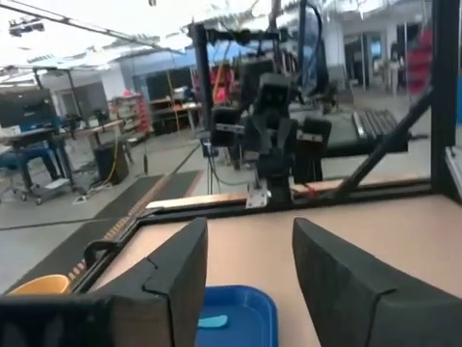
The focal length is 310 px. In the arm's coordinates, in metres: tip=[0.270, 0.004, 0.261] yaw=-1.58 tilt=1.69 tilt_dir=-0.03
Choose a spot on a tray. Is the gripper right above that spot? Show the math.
Tray: at (240, 302)
Going straight down, the gripper lands: below the image
Error right in the image ≈ -0.023 m
Error up in the image ≈ 0.311 m
Image right, in the arm's axes = (cos(yaw), sin(yaw)) = (cos(-1.58), sin(-1.58)) = (-0.009, -1.000)
Image up, in the arm's axes = (-sin(yaw), cos(yaw)) = (1.000, -0.009)
Move = error right × image right + error up × image up = -0.023 × (-0.009, -1.000) + 0.311 × (1.000, -0.009) = (0.311, 0.020) m
Target = tip + move = (0.270, 0.004) + (0.311, 0.020) = (0.581, 0.024) m
Distance to move = √(0.311² + 0.020²) = 0.312 m
Lined up (within 0.02 m)? 0.312 ≥ 0.02, so no
